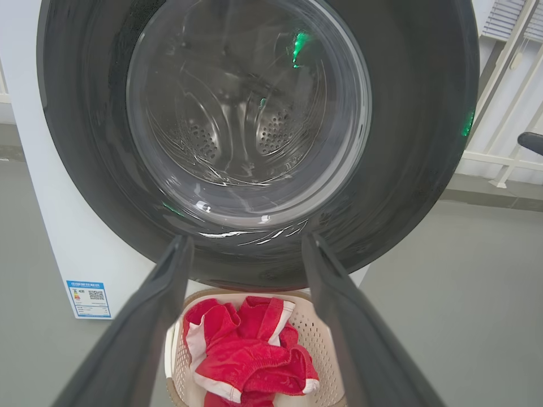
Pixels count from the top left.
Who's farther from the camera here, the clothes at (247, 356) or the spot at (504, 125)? spot at (504, 125)
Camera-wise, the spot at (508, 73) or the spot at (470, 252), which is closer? spot at (470, 252)
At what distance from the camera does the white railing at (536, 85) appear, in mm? 1513
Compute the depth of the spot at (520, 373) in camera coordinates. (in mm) 681
